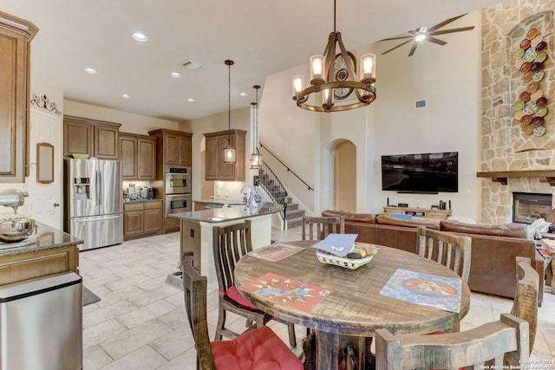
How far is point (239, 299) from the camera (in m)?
1.953
